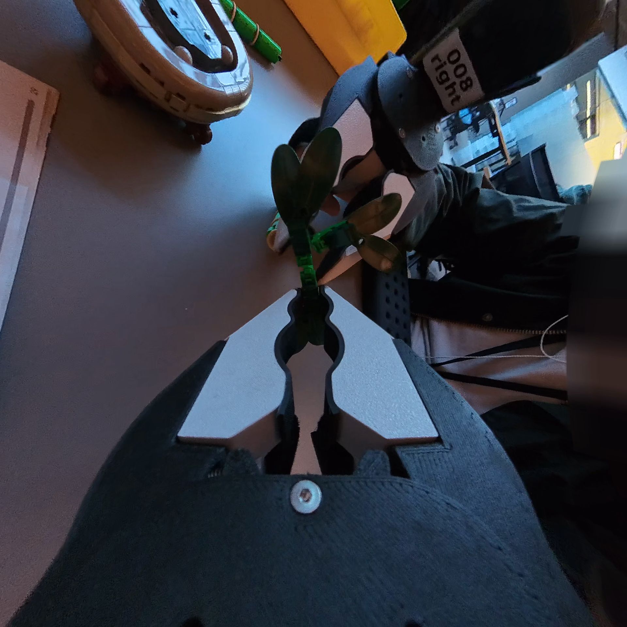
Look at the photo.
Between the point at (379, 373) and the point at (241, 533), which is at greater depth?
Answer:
the point at (379, 373)
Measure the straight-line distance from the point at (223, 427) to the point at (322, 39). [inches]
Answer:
20.6 inches
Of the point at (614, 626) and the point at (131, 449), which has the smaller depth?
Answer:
the point at (131, 449)
